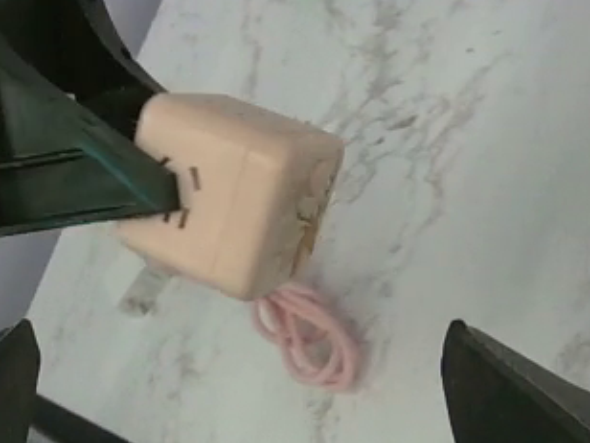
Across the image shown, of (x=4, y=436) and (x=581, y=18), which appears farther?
(x=581, y=18)

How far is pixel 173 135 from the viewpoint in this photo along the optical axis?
0.798ft

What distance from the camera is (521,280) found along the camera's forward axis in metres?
0.452

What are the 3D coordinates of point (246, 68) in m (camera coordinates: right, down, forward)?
(-0.050, -0.155, 0.761)

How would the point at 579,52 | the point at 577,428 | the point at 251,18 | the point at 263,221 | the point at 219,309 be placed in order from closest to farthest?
the point at 577,428 < the point at 263,221 < the point at 579,52 < the point at 219,309 < the point at 251,18

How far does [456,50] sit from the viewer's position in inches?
22.44

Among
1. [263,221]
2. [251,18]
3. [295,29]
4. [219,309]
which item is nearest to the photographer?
[263,221]

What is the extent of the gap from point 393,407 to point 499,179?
0.530 feet

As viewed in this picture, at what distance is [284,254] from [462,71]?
346 mm

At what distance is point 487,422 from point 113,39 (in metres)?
0.254

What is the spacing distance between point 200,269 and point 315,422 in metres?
0.294

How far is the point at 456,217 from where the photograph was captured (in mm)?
503

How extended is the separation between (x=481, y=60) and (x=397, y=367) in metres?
0.229

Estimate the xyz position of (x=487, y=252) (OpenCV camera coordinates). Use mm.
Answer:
(120, 19, 476)

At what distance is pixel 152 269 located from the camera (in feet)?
2.251

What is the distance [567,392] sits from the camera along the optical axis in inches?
4.27

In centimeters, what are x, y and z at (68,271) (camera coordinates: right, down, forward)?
(-25.8, 5.7, 83.7)

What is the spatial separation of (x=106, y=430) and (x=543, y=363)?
1.342ft

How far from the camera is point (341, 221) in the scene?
1.887ft

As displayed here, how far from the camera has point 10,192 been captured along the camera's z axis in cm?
26.0

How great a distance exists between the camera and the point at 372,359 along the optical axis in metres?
0.500

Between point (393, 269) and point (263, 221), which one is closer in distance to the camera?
point (263, 221)

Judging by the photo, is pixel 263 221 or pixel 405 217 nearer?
pixel 263 221
